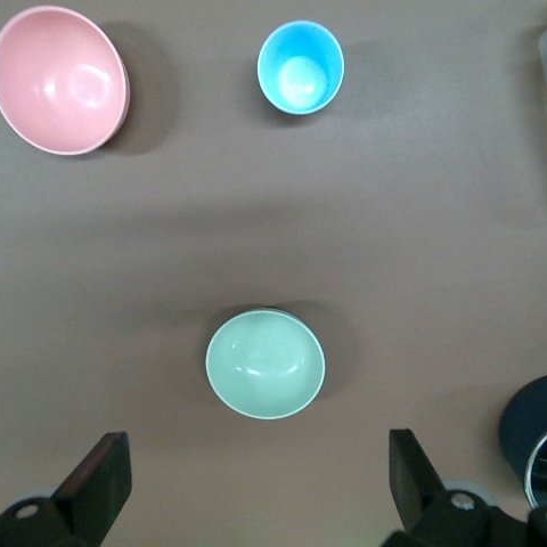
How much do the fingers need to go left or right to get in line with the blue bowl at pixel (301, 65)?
2.6 centimetres to the right
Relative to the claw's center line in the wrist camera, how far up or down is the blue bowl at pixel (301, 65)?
24.0 centimetres up
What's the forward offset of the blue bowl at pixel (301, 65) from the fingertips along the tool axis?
31.5 centimetres
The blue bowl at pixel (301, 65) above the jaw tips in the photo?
yes
